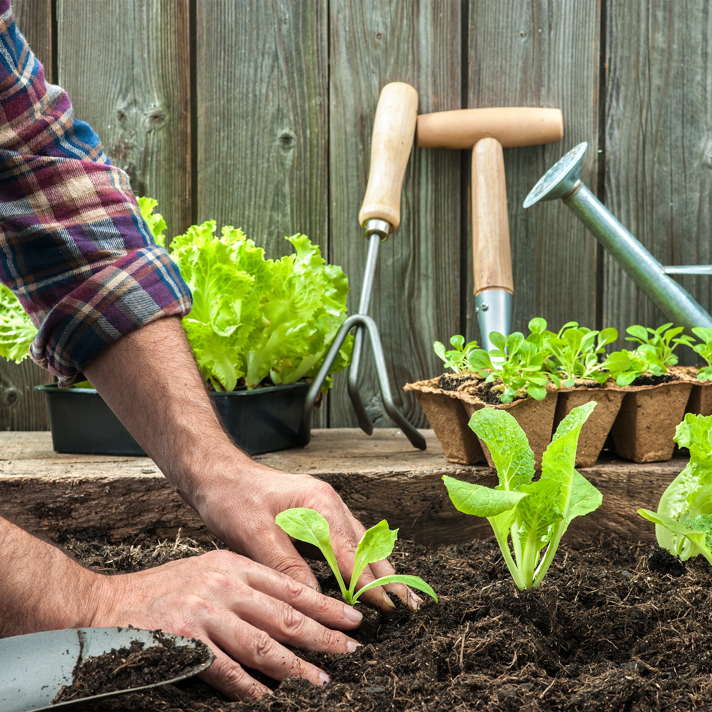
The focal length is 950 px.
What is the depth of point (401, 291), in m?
1.030
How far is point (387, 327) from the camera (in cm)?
103.4
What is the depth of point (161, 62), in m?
0.997
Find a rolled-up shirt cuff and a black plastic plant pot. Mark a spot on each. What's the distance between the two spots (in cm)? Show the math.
Rolled-up shirt cuff: pixel (109, 310), depth ≈ 69.3 cm
Black plastic plant pot: pixel (233, 408), depth ≈ 82.6 cm
Gap in the image plane ≈ 10.8 cm
Depth gap = 82.6 - 69.3 = 13.3 cm
Total distance = sqrt(gap in the image plane^2 + depth gap^2) = sqrt(10.8^2 + 13.3^2) = 17.1 cm
